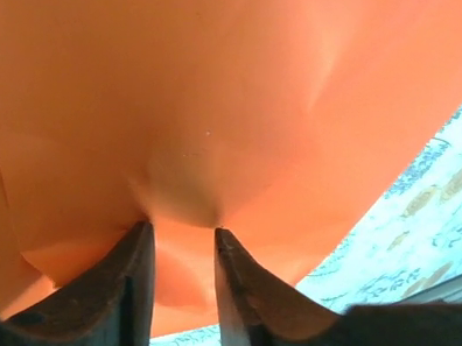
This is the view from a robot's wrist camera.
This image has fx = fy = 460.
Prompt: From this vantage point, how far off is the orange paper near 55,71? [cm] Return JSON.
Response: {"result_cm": 10.2}

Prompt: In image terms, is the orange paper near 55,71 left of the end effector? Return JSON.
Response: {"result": true}

